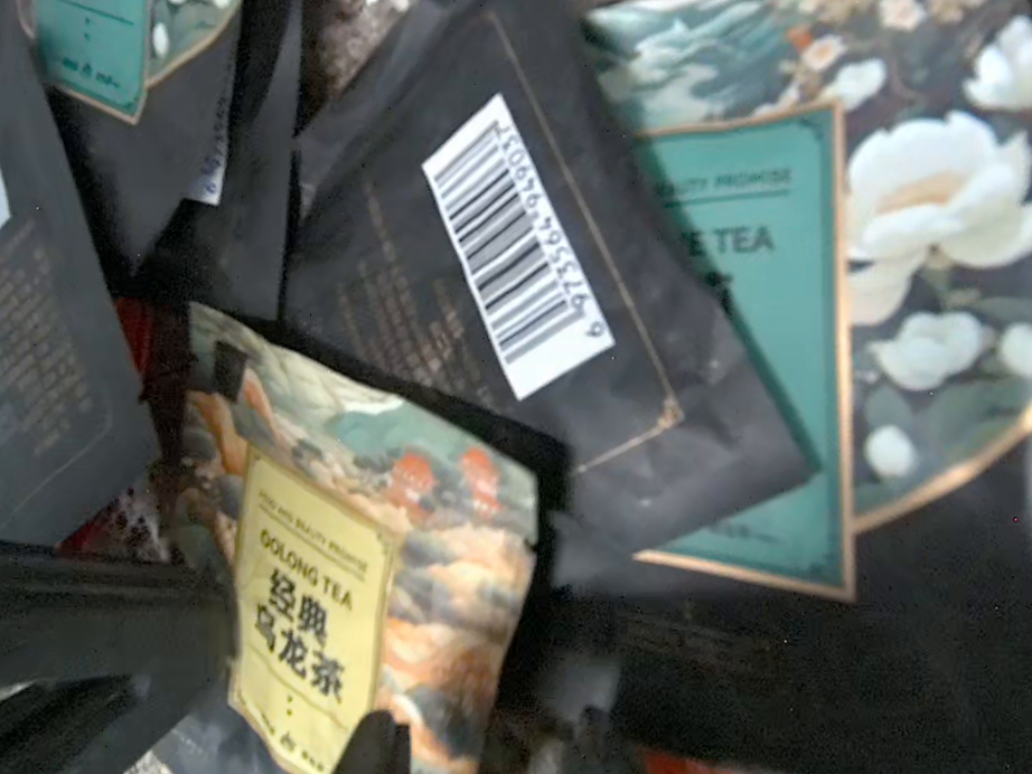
A person stands across from the camera looking straight at it. To that person, is the green jasmine sachet at pixel [862, 267] on the right or left side of the black barcode sachet at pixel [515, 267]?
Left
If a robot mixed up left and right and fetched what it thought was the right one of the green jasmine sachet at pixel [862, 267] and the black barcode sachet at pixel [515, 267] in this image, which would it bring, the black barcode sachet at pixel [515, 267] or the green jasmine sachet at pixel [862, 267]?
The black barcode sachet
